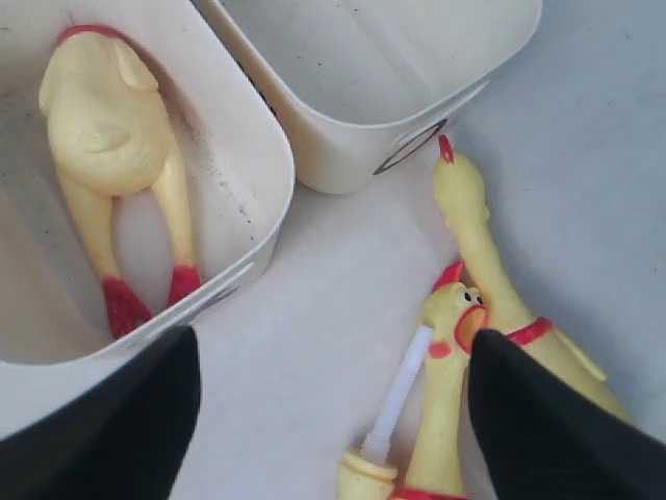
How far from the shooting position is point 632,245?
43.7cm

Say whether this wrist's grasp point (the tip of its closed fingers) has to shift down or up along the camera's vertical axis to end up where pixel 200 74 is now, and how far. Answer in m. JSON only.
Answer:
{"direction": "up", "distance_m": 0.127}

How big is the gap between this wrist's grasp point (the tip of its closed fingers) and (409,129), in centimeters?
20.6

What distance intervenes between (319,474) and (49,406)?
190 mm

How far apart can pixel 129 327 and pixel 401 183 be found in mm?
235

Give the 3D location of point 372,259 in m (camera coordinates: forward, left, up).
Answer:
(0.407, -0.032, -0.026)

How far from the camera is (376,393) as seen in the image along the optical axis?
37.8 centimetres

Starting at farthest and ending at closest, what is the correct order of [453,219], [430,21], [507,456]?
[430,21] → [453,219] → [507,456]

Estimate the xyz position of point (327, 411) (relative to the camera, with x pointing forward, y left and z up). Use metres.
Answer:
(0.371, 0.003, -0.133)

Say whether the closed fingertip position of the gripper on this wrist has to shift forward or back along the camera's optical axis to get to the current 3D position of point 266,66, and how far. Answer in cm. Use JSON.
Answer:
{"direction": "forward", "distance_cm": 15.5}

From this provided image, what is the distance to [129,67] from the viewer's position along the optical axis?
372mm

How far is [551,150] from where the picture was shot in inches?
17.88

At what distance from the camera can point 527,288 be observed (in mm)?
415

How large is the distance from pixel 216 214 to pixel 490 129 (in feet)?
0.812

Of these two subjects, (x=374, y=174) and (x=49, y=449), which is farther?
(x=374, y=174)

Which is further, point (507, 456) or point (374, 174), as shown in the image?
point (374, 174)

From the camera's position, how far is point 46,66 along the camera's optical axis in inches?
15.41

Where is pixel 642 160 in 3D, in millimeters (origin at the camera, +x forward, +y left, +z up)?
(462, -277, 59)

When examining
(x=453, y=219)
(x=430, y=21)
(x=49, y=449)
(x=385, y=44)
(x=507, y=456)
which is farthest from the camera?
(x=385, y=44)

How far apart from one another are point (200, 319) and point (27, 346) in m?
0.133

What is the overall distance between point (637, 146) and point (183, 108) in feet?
1.300

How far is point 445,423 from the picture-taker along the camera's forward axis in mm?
339

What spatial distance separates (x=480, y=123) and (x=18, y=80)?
14.64 inches

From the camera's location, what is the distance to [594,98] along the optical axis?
0.475m

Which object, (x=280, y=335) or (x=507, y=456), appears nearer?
(x=507, y=456)

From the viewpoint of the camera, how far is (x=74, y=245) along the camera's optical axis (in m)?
0.375

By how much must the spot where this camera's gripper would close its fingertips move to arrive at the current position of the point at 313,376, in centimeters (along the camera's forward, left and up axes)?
(25.7, 1.5, -7.8)
